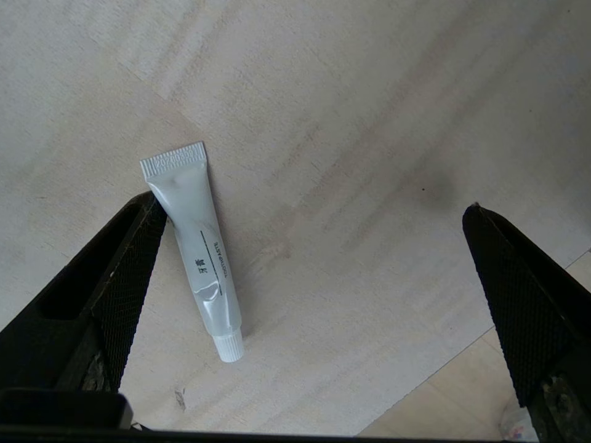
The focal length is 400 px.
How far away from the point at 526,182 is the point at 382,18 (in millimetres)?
57

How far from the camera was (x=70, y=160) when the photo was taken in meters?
0.10

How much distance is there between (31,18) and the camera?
3.24 inches

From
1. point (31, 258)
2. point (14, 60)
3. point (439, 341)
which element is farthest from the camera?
point (439, 341)

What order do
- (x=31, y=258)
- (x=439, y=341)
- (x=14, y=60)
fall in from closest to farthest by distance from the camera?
(x=14, y=60) → (x=31, y=258) → (x=439, y=341)

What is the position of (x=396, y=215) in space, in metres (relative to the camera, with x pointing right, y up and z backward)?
(0.027, 0.002, -0.107)

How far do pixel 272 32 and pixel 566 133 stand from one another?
7.6 cm

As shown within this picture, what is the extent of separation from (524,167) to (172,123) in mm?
89

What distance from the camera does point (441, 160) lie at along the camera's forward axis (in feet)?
0.33

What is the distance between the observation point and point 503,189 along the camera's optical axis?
105mm

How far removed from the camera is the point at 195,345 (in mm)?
125

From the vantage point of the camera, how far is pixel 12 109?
90 millimetres

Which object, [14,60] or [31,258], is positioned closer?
[14,60]

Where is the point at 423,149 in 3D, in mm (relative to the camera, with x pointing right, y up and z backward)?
(32, 18, -100)

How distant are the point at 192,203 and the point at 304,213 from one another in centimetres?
2.9

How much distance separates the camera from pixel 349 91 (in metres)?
0.09

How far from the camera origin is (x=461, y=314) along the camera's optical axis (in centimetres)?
12.8

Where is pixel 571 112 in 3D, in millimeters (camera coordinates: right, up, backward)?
(67, 27, -98)

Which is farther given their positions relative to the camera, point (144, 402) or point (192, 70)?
point (144, 402)

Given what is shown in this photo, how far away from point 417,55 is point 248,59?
0.04 m

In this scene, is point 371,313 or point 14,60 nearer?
point 14,60

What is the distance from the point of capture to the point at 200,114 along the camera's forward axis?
0.09 metres

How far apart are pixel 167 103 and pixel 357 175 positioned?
4.9 centimetres
